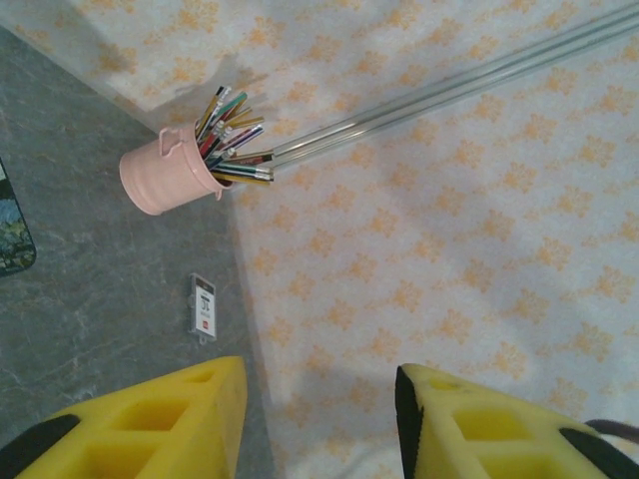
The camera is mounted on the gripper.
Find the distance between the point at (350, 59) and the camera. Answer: 24.4 inches
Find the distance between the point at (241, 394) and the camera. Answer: 3.6 inches
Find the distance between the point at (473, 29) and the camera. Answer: 24.3 inches
